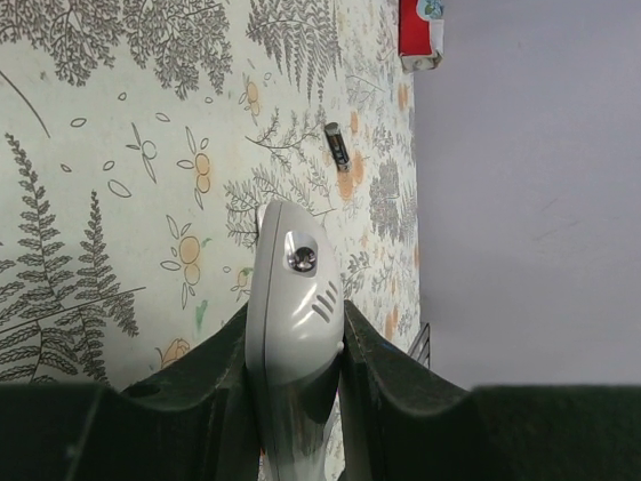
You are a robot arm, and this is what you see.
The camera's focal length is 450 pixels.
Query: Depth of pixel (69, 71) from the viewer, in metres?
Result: Roughly 0.126 m.
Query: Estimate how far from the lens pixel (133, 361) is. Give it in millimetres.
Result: Roughly 146 mm.
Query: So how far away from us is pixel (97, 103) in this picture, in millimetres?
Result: Roughly 135 mm.
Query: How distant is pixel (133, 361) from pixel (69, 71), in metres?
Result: Roughly 0.091 m.
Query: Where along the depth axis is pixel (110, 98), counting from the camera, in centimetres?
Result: Roughly 14.0 cm.
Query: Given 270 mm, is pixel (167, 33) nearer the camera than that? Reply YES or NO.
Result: YES.
